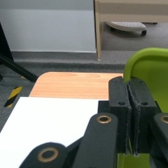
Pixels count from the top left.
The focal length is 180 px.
Can you tell if the surface at (82, 8) is more than 2.8 ft away from the camera?
yes
depth of the surface at (80, 15)
4.1 ft
Is the surface at (105, 28) nearer the camera than the surface at (117, 55), or is it the reverse?
the surface at (117, 55)
What's the camera's distance to the surface at (48, 64)?
5.0 ft
Could you work out the distance between the surface at (27, 13) and the surface at (80, 15)?
1.2 ft
please estimate depth for the surface at (58, 131)
0.9 ft
Find the distance between the surface at (27, 13) and the camera.
4.3 ft
